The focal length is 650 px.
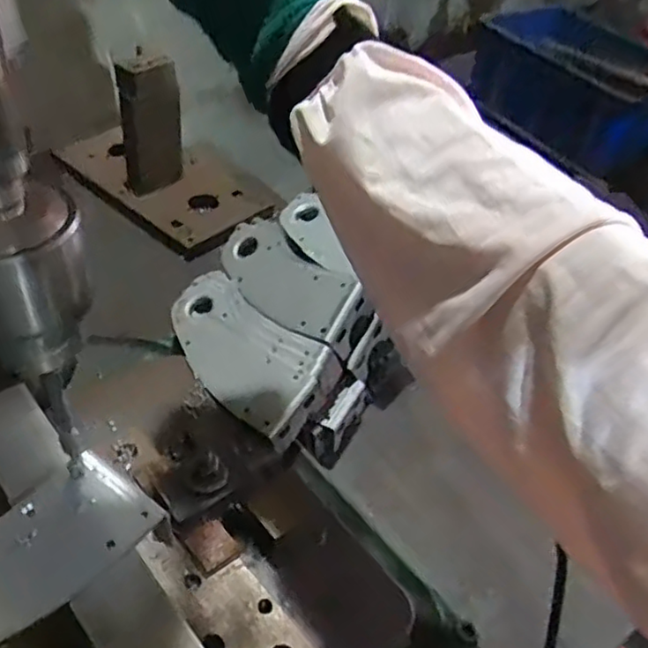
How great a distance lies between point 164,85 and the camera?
0.77 metres

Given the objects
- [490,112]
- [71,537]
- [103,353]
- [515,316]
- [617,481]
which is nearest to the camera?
[617,481]

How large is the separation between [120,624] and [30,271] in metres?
0.16

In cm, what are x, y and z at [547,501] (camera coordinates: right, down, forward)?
(8.7, 7.0, 26.3)

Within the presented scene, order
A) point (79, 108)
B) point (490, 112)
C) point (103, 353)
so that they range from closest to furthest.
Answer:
point (103, 353), point (79, 108), point (490, 112)

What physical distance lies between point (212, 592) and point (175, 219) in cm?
52.1

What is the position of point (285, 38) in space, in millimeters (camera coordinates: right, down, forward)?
(-18, -124, 291)

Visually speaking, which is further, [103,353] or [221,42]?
[103,353]

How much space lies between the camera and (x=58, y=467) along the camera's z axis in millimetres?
331

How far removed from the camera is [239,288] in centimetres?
61.8

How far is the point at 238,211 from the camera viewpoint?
81.3 centimetres

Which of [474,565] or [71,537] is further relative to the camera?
[474,565]

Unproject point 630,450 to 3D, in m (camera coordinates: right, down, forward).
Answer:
(0.098, 0.042, 0.220)

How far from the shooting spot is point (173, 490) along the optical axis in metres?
0.42

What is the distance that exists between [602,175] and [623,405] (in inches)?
36.91

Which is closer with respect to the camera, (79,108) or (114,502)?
(114,502)

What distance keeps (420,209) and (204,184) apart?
65.0cm

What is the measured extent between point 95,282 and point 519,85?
0.73 m

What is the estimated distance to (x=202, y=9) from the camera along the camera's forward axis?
310mm

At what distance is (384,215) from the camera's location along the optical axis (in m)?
0.26

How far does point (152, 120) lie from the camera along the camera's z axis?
782 millimetres

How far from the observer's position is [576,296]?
23.6 cm

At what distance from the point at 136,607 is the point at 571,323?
221 millimetres
